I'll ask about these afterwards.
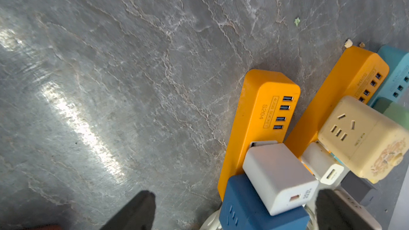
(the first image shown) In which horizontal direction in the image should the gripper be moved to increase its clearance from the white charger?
Left
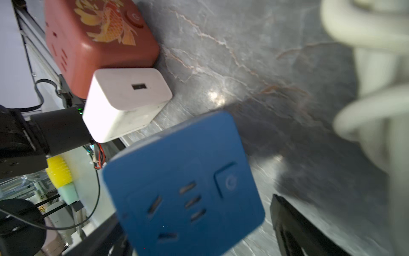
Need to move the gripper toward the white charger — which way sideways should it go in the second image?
Left
